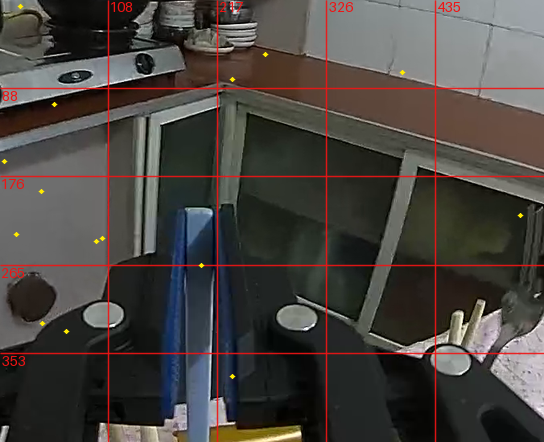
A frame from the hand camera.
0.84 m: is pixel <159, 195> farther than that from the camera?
yes
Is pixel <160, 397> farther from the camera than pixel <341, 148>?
no
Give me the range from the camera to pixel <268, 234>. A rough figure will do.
Depth: 1.5 m.
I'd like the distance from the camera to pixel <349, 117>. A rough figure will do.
Around 1.1 m.
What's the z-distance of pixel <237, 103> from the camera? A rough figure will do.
Roughly 1.3 m.
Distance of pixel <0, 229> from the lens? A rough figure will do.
About 0.9 m.
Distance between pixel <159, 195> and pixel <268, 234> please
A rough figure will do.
approx 0.4 m
